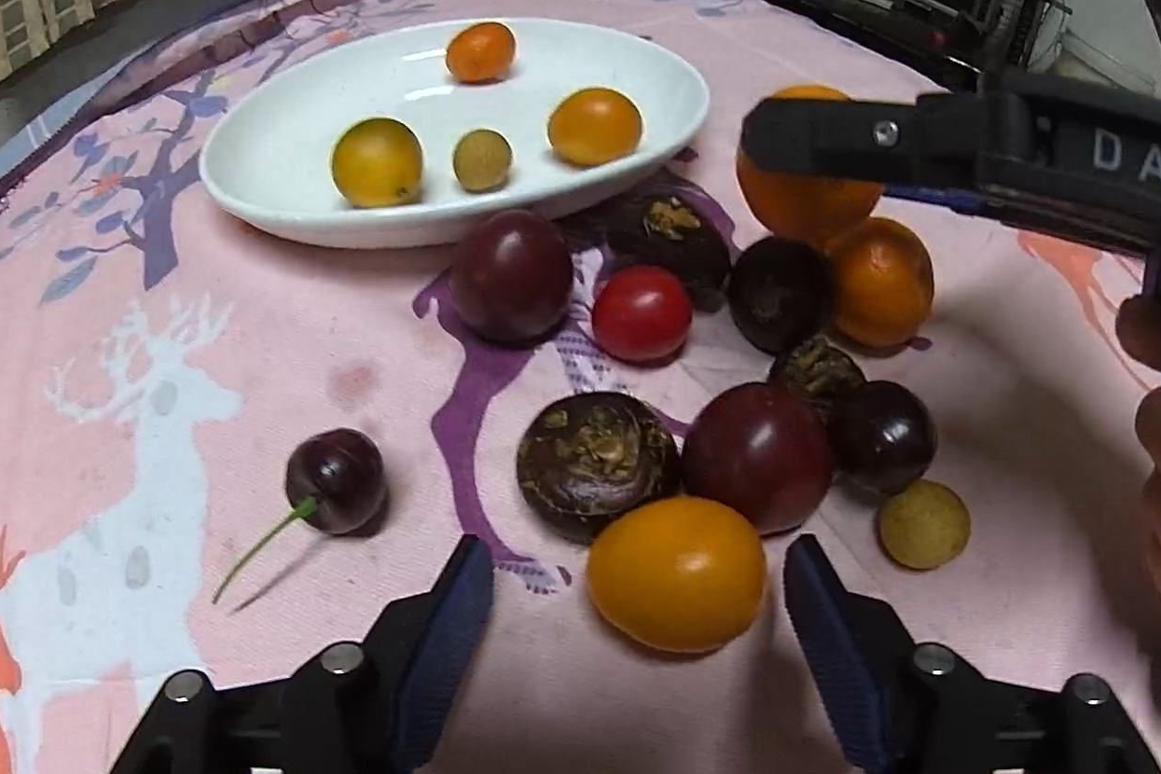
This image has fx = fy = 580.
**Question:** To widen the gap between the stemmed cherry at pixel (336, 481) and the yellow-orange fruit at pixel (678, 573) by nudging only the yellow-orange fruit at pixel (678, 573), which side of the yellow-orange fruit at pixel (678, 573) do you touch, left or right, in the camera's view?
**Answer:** left

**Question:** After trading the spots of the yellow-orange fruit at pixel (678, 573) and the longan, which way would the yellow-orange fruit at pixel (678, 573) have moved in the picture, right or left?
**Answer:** right

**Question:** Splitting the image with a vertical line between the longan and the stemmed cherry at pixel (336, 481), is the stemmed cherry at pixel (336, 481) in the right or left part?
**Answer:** left

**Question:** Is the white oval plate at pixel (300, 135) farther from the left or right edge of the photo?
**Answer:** right

